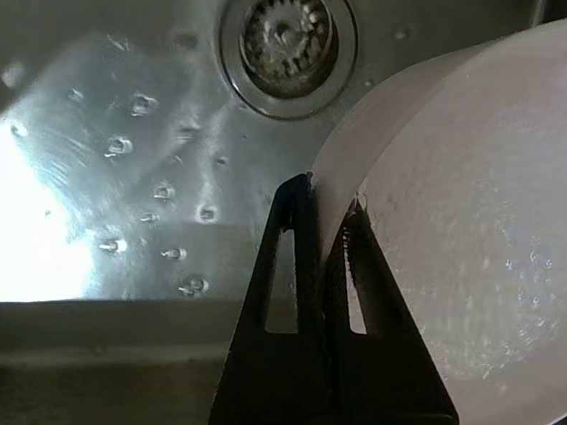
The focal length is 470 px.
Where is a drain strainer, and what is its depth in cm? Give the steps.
Position in the image: (287, 33)
Endpoints: (223, 16), (351, 67)
Apparent size = sqrt((351 - 223)^2 + (67 - 16)^2) = 138 px
Actual size ≈ 11.6 cm
Depth = focal length * actual size / apparent size = 470 * 11.6 / 138 = 39.5 cm
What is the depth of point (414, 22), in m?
0.409
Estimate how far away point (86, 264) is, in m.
0.366
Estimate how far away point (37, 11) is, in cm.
31.5
